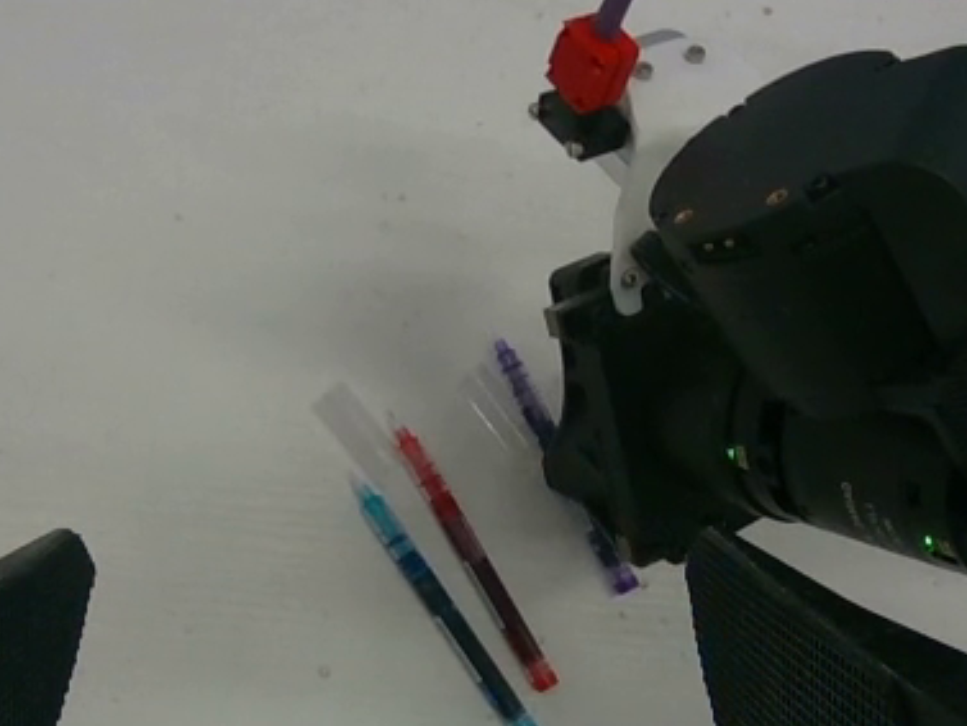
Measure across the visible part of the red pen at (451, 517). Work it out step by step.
True span: about 11.8 cm
Edge pixels: (397, 424), (549, 688)
Span in the image = sqrt((549 - 397)^2 + (688 - 424)^2) = 305 px
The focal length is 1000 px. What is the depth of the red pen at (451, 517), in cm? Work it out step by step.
Depth = focal length * true span / span in the image = 1000 * 11.8 / 305 = 38.7 cm
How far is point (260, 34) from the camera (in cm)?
43.8
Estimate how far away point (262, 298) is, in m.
0.404
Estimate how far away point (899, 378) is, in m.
0.197
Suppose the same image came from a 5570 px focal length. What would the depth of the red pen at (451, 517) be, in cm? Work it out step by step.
Depth = focal length * true span / span in the image = 5570 * 11.8 / 305 = 215.5 cm
